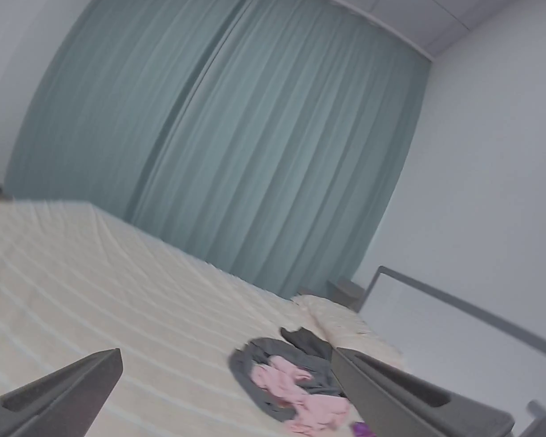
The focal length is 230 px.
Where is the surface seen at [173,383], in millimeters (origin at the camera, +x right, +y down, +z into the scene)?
(-188, 332, 363)

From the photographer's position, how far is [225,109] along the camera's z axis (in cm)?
160.8

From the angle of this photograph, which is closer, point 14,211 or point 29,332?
point 29,332

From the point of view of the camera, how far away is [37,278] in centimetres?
38.0

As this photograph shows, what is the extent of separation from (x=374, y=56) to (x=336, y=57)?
1.283ft

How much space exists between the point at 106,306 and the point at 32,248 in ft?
1.121

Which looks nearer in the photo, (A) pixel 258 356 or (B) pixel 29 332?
(B) pixel 29 332

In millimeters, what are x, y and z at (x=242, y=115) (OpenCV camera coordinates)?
(-205, -761, 1629)

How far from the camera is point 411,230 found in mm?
1423

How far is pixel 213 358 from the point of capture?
510 millimetres

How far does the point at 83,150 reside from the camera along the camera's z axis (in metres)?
1.434

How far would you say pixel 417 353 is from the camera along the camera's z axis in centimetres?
89.6

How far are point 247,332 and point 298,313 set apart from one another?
1.734ft

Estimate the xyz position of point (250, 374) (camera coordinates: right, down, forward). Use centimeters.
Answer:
(-4.3, 38.6, 49.8)

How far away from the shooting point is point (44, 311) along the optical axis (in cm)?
31.1

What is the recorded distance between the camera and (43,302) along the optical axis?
331 millimetres

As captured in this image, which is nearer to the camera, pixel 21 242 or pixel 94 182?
pixel 21 242

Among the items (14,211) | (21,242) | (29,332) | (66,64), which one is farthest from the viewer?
(66,64)

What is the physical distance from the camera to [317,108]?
1.716 m

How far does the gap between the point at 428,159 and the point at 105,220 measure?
7.108 feet

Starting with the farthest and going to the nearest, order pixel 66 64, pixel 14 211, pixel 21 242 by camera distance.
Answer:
pixel 66 64 > pixel 14 211 > pixel 21 242

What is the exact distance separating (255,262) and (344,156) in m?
1.053

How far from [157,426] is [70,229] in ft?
2.914
